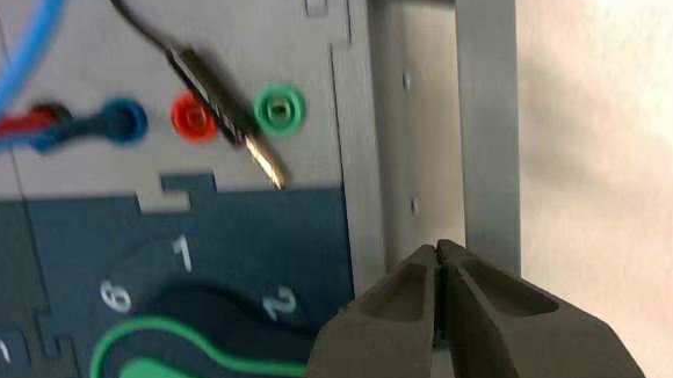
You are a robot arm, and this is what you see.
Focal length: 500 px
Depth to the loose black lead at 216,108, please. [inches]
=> 5.1
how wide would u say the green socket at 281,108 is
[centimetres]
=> 1.4
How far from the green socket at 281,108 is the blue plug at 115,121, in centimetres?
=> 4.7
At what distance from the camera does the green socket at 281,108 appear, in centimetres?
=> 13.6
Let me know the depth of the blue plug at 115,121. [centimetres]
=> 13.7
